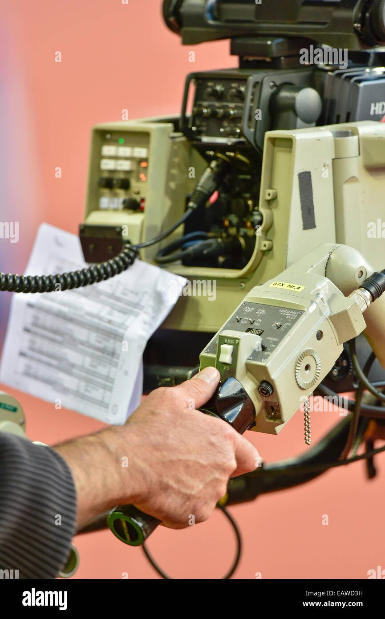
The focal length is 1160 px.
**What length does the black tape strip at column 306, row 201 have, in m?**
0.045 metres.

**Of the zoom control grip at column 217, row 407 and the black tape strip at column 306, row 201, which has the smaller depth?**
The zoom control grip.

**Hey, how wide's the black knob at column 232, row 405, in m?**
0.032 metres.

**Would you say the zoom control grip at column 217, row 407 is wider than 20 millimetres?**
Yep.

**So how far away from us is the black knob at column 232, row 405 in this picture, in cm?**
75.7 centimetres.

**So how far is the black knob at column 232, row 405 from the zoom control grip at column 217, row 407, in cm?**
1.0 centimetres.

